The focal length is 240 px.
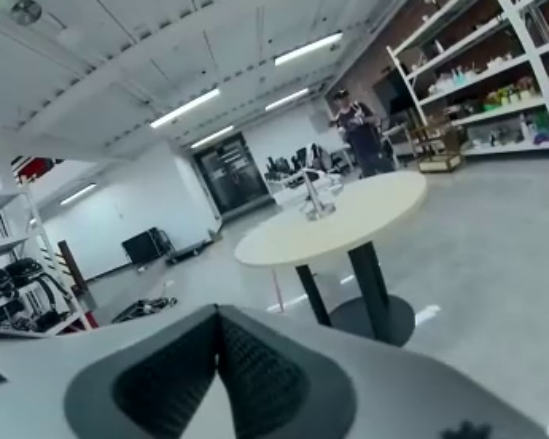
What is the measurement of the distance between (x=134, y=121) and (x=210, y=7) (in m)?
2.680

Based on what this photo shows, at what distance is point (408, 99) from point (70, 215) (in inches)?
298.95

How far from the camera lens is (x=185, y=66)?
110.94 inches

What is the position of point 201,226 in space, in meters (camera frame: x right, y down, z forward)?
(-1.553, 0.176, 4.966)

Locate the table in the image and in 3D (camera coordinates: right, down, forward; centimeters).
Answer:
(336,223), at (26.1, 1.9, 102.3)

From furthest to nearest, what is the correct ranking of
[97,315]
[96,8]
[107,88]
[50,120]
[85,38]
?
[97,315] → [107,88] → [50,120] → [85,38] → [96,8]

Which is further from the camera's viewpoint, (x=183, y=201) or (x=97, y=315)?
(x=183, y=201)

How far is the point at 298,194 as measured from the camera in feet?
7.078

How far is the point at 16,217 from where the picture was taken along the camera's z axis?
1622mm

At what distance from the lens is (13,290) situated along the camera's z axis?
3.625 ft

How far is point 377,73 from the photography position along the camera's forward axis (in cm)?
467.6

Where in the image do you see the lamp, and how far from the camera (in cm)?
[315, 196], 118.9 cm

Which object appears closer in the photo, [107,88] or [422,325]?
[422,325]

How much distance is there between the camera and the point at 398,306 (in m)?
1.418

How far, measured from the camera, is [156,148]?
4.553 m

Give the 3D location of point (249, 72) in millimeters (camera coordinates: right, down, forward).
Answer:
(-388, -2762, 3974)

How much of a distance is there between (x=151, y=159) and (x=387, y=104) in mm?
5115

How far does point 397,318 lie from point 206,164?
4.893 meters

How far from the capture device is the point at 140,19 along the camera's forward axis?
156.9 cm
